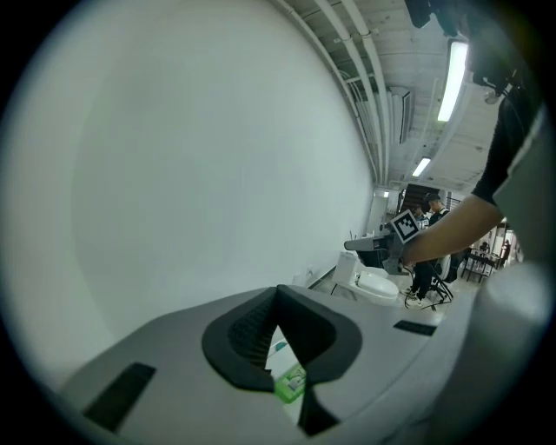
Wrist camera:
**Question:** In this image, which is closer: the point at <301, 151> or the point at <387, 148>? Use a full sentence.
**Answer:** In the comparison between the point at <301, 151> and the point at <387, 148>, the closer to the camera is the point at <301, 151>.

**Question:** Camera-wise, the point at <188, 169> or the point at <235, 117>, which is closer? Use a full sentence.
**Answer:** Weighing the point at <188, 169> against the point at <235, 117> for camera distance, the nearer is the point at <188, 169>.

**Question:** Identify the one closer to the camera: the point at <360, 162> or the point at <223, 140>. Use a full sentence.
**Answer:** When the point at <360, 162> and the point at <223, 140> are compared by distance to the camera, the closer is the point at <223, 140>.

